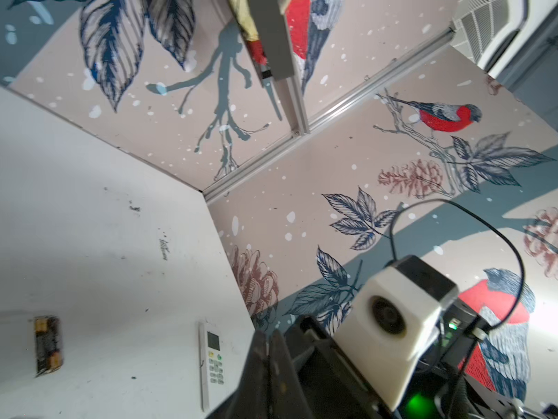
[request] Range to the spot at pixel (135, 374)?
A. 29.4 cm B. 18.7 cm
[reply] A.
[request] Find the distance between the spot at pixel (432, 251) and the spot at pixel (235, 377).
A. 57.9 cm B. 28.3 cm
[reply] A.
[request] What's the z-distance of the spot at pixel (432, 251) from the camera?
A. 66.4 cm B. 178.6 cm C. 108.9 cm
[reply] A.
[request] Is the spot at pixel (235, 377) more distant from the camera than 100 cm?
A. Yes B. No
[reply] B.
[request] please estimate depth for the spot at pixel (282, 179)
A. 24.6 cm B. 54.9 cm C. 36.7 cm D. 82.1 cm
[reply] D.
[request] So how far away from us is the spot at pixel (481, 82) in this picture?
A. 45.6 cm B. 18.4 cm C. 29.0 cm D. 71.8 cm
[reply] D.
